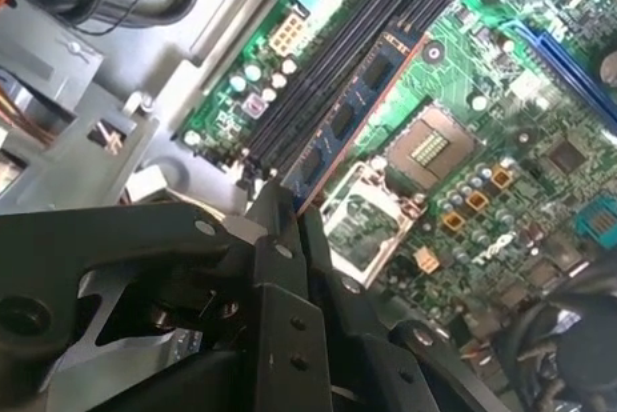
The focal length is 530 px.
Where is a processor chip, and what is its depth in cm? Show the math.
Position in the image: (435, 144)
Edges: (407, 175), (454, 120)
Size in pixels = √((454 - 407)² + (175 - 120)²) = 72 px
Physical size ≈ 4.0 cm
Depth = focal length · physical size / size in pixels = 530 · 4.0 / 72 = 29.4 cm
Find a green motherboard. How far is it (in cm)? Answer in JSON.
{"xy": [485, 178], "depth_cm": 30.6}
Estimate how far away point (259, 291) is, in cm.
9.8
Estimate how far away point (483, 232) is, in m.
0.331
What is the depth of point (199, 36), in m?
0.287
